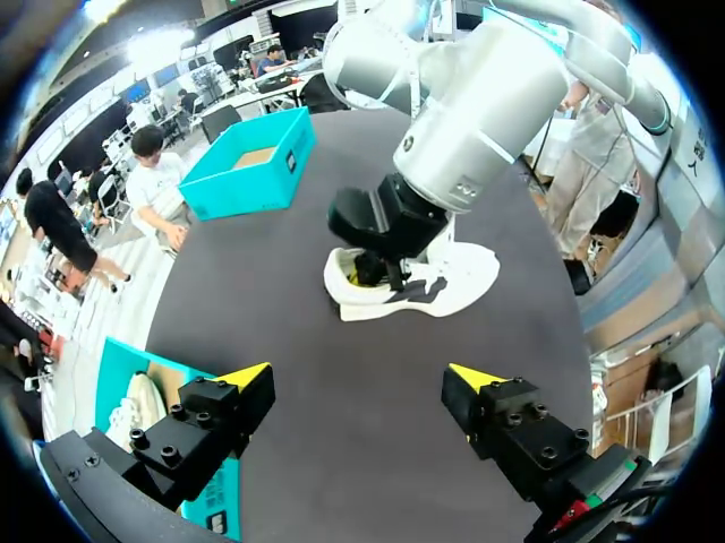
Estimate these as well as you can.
Query: Give me the depth of pixel 283,296.
(A) 0.43 m (B) 0.82 m
Result: (A)
Query: Need the farther of pixel 366,370 and pixel 240,257 from the camera.
(A) pixel 240,257 (B) pixel 366,370
Result: (A)
Query: Who is nearer to the camera, pixel 389,273 or pixel 393,373?
(A) pixel 393,373 (B) pixel 389,273
Result: (B)
Query: Range to pixel 504,236?
(A) 1.41 m (B) 0.45 m (C) 0.79 m
Result: (B)
Query: I want to know how far pixel 283,296 is from pixel 504,236.
(A) 0.47 m (B) 0.28 m
Result: (A)
Query: Find the depth of pixel 329,419.
(A) 0.31 m (B) 0.48 m (C) 0.73 m
Result: (A)
Query: How distant is pixel 366,370 from pixel 240,257?
(A) 0.36 m (B) 0.08 m (C) 0.17 m
Result: (A)
